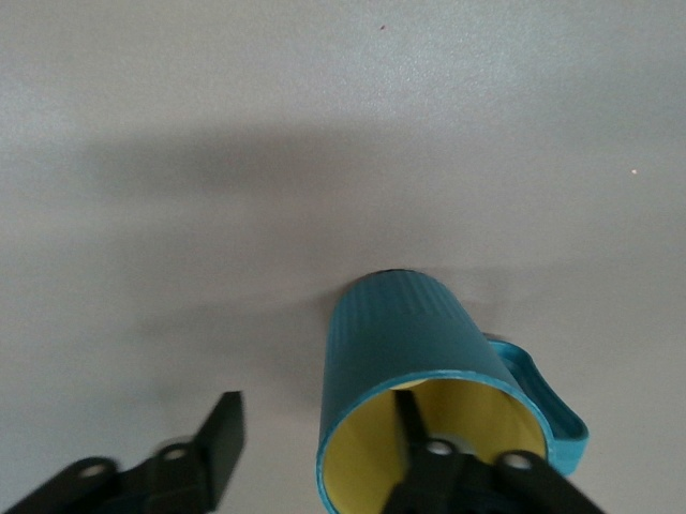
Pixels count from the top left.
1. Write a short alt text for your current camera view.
A blue cup with a yellow inside lies on its side on a plain pale surface, with one black gripper finger reaching into its opening.
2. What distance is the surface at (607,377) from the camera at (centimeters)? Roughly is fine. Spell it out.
twenty-three centimetres
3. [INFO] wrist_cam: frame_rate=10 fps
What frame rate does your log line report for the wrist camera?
10 fps
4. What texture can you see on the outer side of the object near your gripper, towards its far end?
Fine ridges or grooves
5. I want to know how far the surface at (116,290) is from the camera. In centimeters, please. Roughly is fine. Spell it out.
twenty-one centimetres
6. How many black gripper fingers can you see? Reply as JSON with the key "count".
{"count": 2}
